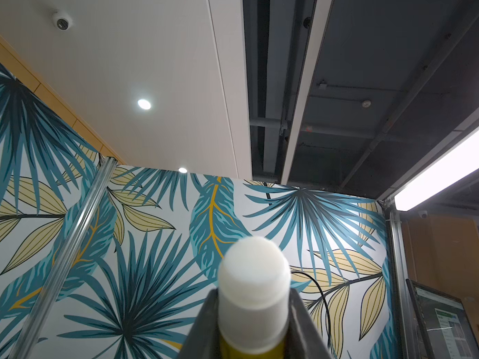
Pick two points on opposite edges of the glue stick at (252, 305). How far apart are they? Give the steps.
Physical size: about 2.1 cm
Opposite edges: (218, 305), (288, 305)
Size in the image = 288 - 218 = 70 px
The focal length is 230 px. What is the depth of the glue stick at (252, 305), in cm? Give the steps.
Depth = focal length * physical size / size in the image = 230 * 2.1 / 70 = 6.9 cm
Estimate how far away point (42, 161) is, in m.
0.647
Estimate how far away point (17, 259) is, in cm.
60.6
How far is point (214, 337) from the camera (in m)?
0.073
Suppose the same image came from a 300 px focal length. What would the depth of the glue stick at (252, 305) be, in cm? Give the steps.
Depth = focal length * physical size / size in the image = 300 * 2.1 / 70 = 9.0 cm
